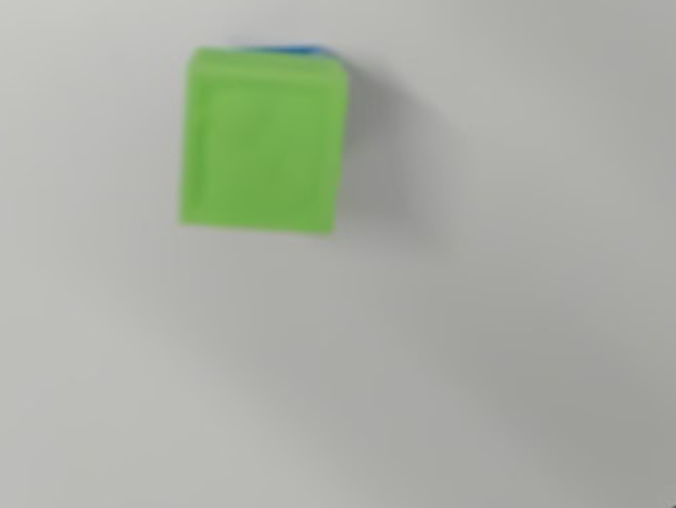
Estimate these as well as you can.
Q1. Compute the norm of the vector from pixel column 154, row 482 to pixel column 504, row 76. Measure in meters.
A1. 0.251

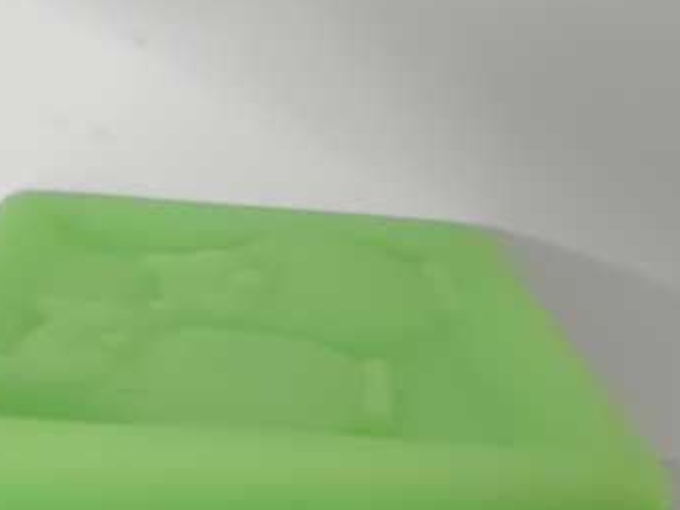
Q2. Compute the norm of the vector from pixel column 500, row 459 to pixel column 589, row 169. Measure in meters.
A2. 0.046

